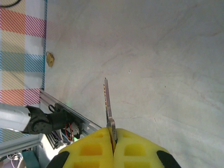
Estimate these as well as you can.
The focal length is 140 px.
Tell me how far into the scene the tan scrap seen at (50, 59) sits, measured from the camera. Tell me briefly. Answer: Somewhere near 59.3 centimeters.
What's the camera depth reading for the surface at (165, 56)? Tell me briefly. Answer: 24.7 centimeters or so.
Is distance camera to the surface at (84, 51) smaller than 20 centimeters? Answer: no
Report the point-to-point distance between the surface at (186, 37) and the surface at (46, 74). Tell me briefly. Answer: Around 61.8 centimeters, point to point.
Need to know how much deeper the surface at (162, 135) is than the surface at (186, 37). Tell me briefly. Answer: 3.5 centimeters behind.
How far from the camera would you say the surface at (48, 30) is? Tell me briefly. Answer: Approximately 61.7 centimeters.
